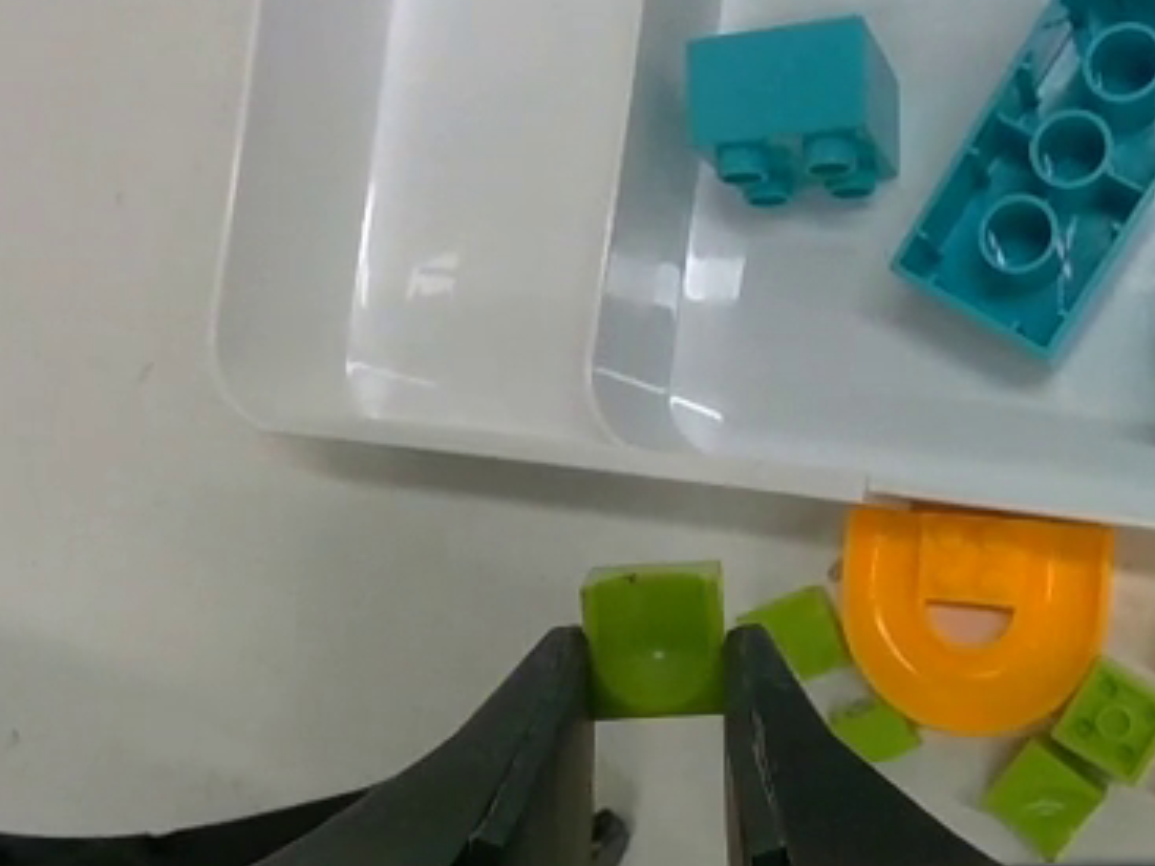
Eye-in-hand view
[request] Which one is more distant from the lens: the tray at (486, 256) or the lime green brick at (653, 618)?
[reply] tray
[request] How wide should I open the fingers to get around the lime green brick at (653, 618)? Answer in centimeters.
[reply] 1.5
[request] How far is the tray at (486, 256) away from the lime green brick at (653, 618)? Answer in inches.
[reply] 5.8
